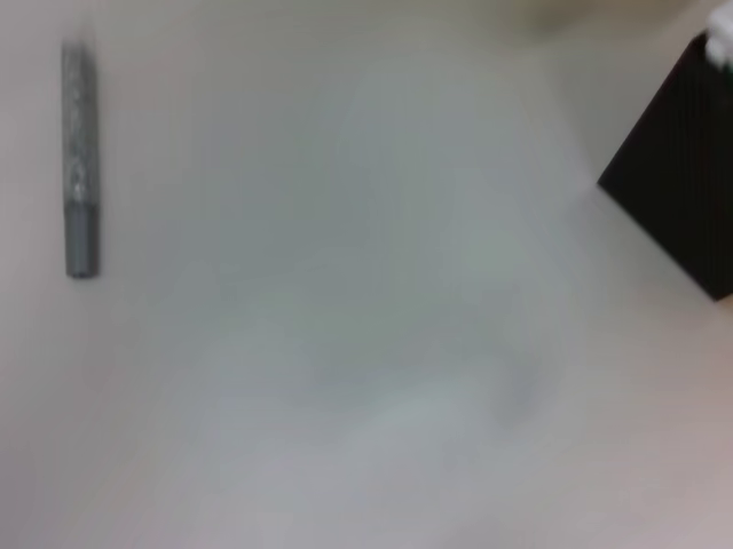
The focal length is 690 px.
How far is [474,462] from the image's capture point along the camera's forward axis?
0.283 meters

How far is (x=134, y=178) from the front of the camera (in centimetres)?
32.4

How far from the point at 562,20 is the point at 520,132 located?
0.207 ft

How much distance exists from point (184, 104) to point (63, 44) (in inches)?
2.87

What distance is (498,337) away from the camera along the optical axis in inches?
11.64

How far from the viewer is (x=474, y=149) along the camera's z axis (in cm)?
31.9

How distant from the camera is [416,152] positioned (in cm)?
32.0

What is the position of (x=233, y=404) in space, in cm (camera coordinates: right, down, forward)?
(-6.0, 5.5, 29.5)

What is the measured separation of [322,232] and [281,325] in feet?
0.150

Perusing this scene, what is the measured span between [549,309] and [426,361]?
57mm

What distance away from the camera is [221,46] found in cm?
34.3

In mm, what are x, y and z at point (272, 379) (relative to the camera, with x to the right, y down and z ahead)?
(-44, 44, 297)

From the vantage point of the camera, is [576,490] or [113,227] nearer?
[576,490]

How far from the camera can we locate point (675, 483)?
10.92 inches

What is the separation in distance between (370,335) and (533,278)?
7.5 centimetres

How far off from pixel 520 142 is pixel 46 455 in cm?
24.8

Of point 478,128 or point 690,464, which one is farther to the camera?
point 478,128

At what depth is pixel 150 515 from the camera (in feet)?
0.938

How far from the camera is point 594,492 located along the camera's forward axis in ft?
0.912

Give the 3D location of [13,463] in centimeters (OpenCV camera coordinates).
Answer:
(-15.2, 7.9, 29.5)
